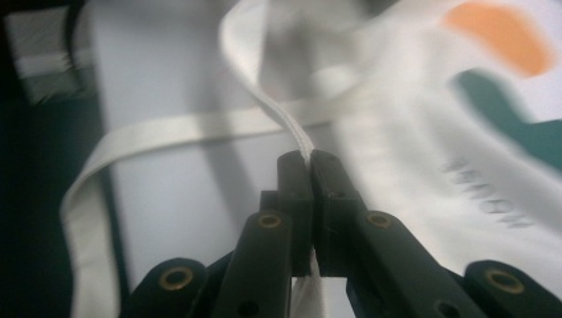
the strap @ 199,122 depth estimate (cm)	19
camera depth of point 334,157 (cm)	10
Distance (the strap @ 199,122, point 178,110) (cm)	2
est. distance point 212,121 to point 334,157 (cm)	12
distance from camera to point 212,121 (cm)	19
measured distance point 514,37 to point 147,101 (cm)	31
